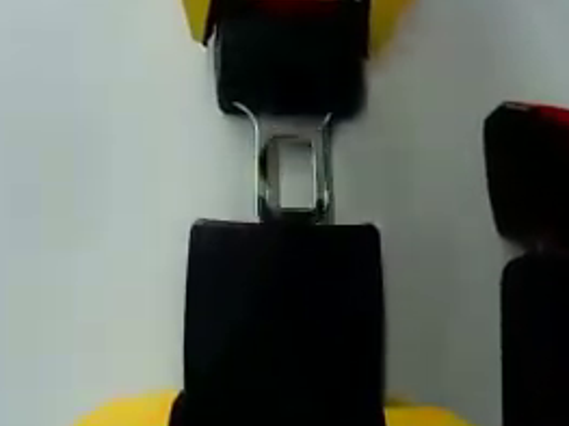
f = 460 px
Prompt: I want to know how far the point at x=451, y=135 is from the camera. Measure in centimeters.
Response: Roughly 15.5 centimeters.

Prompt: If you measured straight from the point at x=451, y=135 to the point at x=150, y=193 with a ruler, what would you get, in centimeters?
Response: Best guess: 10.5 centimeters.

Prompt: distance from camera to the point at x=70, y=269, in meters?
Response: Somewhere near 0.128 meters.

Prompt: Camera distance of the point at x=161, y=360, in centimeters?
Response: It's about 12.4 centimeters away.

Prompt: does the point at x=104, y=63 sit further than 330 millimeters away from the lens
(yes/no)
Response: No.

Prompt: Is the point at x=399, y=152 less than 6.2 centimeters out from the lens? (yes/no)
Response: No.

